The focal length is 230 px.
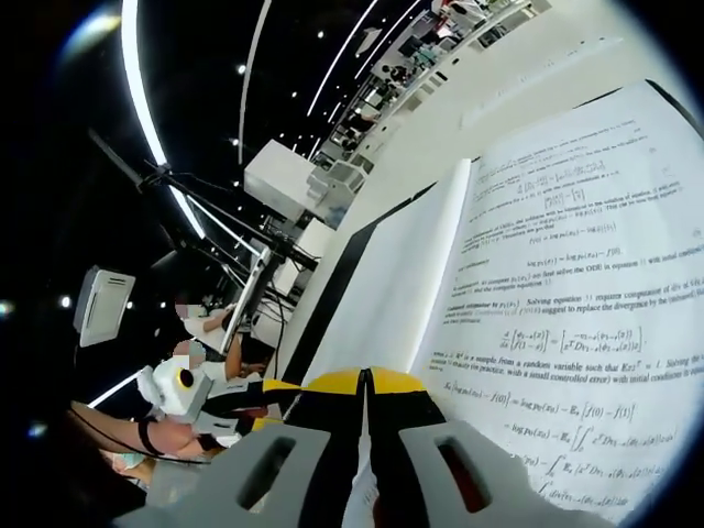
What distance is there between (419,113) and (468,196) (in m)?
0.703

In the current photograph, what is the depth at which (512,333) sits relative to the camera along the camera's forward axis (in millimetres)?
80

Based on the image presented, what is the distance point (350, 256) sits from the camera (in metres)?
0.395

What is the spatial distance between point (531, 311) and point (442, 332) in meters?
0.051

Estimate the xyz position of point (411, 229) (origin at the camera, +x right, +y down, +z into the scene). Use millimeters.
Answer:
(52, -41, 233)

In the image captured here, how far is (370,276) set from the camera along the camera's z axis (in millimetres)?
264

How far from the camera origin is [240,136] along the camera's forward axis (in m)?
3.172

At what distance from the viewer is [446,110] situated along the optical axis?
1.329ft

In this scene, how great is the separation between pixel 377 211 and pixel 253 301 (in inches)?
13.10

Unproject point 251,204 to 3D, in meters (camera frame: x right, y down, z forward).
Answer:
(-2.482, -1.476, 4.704)

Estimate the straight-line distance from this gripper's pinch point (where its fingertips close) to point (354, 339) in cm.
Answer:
8.7

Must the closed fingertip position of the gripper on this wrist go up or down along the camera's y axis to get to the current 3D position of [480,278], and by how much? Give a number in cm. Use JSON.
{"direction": "up", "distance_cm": 5.7}

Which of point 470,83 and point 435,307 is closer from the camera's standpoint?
point 435,307

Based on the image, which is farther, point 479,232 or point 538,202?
point 479,232

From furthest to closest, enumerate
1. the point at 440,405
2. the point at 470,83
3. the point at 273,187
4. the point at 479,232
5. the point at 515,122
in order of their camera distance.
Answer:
the point at 273,187, the point at 470,83, the point at 515,122, the point at 479,232, the point at 440,405

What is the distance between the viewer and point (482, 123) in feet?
0.732

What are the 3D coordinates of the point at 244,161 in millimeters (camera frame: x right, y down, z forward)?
(-2372, -2206, 3947)

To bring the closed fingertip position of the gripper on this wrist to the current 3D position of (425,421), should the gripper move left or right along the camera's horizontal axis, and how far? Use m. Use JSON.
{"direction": "right", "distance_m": 0.018}

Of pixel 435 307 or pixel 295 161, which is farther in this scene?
pixel 295 161

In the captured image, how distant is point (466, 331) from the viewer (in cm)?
10.2

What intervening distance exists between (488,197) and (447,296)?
7.6 centimetres

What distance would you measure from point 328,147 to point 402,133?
467.6cm

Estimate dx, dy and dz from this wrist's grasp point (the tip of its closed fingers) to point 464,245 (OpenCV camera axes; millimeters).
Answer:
(63, -77, 14)

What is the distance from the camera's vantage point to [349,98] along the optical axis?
4.429 meters

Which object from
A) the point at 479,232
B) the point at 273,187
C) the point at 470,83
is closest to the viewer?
the point at 479,232

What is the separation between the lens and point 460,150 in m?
0.243

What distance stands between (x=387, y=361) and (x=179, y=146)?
3.662 meters
